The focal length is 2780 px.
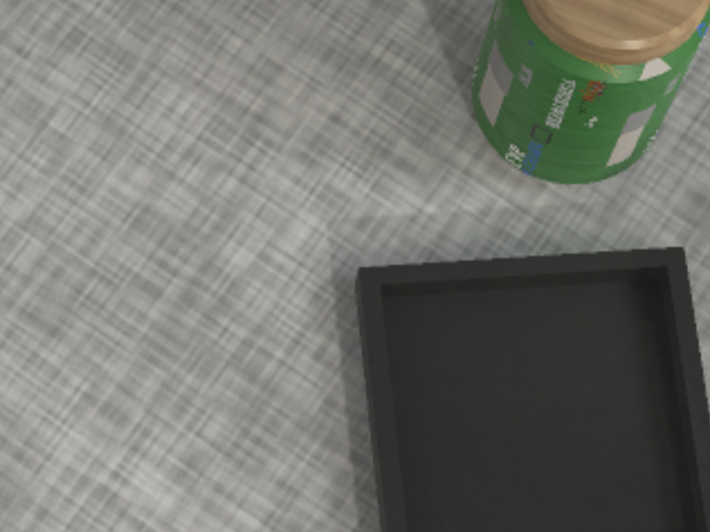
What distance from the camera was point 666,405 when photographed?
2.861ft

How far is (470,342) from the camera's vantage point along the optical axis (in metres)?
0.873

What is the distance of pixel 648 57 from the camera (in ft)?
2.649

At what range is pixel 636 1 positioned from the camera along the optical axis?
803 mm

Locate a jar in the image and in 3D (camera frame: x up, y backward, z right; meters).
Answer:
(594, 28), at (0.068, -0.799, 0.068)

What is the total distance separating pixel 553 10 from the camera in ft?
2.625

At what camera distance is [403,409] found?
2.835 ft

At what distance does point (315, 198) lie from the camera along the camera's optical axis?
889 mm

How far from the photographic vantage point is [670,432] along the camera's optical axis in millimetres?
869

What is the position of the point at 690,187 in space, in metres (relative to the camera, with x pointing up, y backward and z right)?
(0.025, -0.901, 0.107)

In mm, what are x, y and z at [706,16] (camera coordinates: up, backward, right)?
(73, -824, 103)

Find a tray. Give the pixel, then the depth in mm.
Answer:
(540,436), 865 mm
